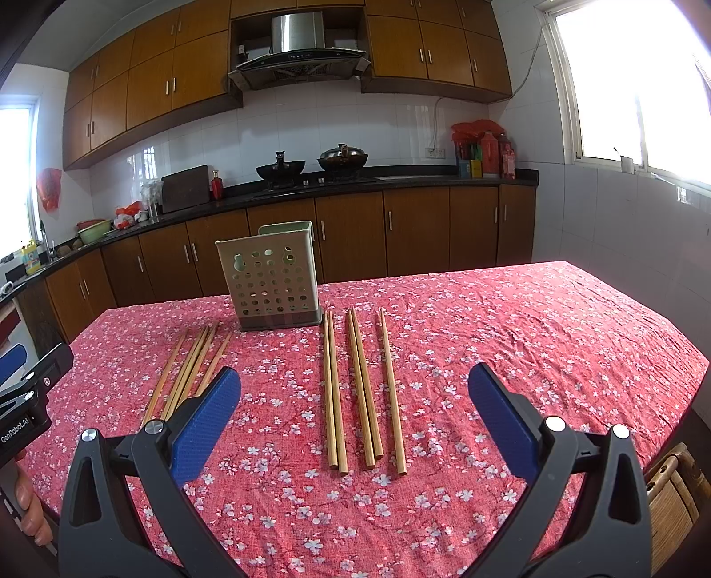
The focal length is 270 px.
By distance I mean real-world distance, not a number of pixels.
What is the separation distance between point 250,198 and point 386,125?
3.750ft

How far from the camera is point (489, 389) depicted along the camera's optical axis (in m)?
0.087

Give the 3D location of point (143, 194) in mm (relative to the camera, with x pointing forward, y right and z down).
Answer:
(1548, -1622, -727)

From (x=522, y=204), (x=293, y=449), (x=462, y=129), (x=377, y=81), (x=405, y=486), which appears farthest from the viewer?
(x=462, y=129)

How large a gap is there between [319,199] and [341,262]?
1.230 ft

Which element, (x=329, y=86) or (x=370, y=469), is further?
(x=329, y=86)

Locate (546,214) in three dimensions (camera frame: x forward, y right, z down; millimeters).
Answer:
(1525, 1336, -519)

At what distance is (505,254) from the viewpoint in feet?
5.620

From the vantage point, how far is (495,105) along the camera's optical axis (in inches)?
66.64

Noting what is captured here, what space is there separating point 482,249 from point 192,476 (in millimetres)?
1870

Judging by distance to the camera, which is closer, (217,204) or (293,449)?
(293,449)

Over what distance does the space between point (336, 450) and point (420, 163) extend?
6.973 feet

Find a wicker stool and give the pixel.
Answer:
(670, 494)

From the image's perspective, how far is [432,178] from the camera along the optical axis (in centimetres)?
156.1

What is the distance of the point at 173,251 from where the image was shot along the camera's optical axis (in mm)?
1359

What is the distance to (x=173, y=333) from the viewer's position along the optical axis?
15.51 inches

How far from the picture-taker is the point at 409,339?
0.352m

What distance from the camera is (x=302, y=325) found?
0.398 m
